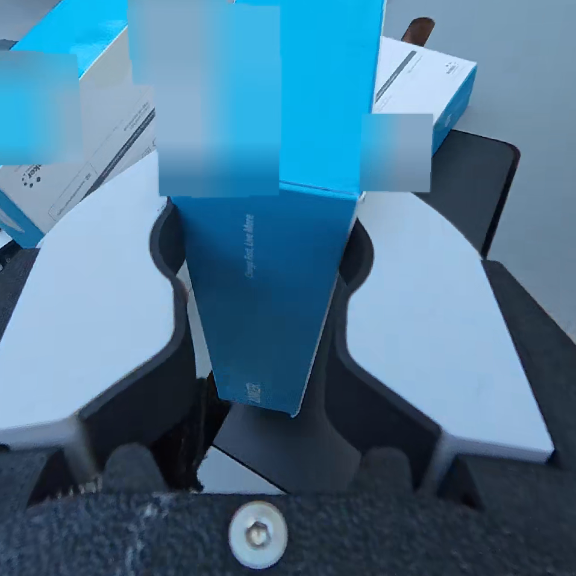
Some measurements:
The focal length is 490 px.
How far does the camera sit from pixel (x=557, y=114)? Tell me briefly. -> Pixel (x=557, y=114) is at a depth of 33.3cm.
Range to pixel (x=68, y=386)? Tell me briefly. -> The camera is separated from pixel (x=68, y=386) by 6.8cm.
Distance of pixel (x=46, y=284) from the lens? Answer in a sentence. -> The distance between the camera and pixel (x=46, y=284) comes out to 8.2cm.
Compute the depth of pixel (x=47, y=558) in camera coordinates. Tell me briefly. -> From the lens, pixel (x=47, y=558) is about 5.1cm away.
